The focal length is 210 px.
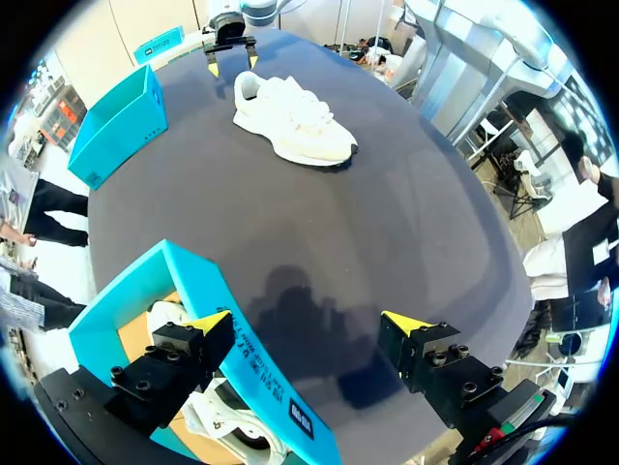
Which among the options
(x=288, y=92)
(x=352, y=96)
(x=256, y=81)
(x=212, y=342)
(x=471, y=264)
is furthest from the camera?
(x=352, y=96)

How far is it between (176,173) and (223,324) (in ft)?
1.29

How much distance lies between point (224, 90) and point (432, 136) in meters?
0.59

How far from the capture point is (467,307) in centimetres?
30.4

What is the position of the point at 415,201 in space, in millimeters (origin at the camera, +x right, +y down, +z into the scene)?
(213, -72, 362)

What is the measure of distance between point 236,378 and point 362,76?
76.9 cm

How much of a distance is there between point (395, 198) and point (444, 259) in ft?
0.51

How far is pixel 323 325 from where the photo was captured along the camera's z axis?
0.29 metres

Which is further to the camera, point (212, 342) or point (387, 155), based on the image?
point (387, 155)

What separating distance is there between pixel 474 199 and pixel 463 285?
8.84 inches

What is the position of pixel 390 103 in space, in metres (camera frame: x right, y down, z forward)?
(0.232, -0.378, 0.452)

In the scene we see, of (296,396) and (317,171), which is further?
(317,171)

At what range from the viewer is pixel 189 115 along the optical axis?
410 millimetres

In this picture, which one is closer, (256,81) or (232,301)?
(232,301)

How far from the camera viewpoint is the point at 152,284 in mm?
213

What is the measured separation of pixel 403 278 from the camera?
1.044 feet

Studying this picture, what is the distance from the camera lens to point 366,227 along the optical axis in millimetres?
341

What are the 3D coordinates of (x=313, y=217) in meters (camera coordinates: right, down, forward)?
(0.010, -0.033, 0.340)

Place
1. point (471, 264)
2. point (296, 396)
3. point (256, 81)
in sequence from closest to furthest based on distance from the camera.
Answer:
point (296, 396) → point (471, 264) → point (256, 81)

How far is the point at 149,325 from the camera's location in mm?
211

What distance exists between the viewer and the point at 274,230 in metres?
0.33

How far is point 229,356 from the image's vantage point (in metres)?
0.16

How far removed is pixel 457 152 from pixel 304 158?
442 millimetres
